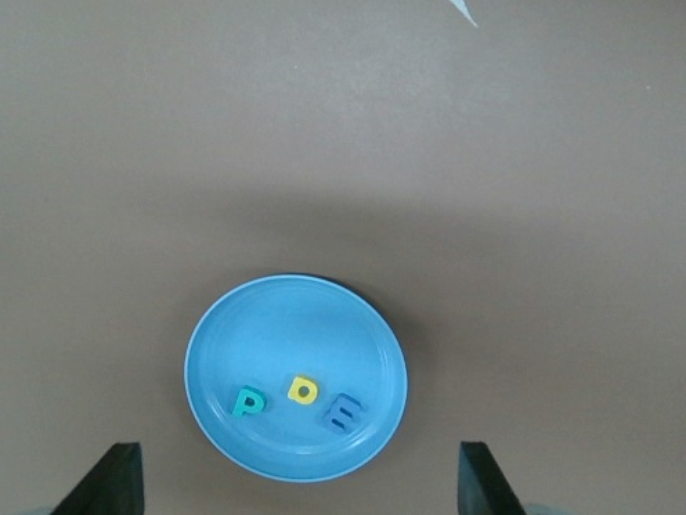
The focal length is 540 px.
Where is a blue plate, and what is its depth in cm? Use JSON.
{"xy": [296, 384], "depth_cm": 48.4}
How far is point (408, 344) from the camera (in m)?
0.483
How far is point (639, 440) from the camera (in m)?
0.485
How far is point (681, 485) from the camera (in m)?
0.491
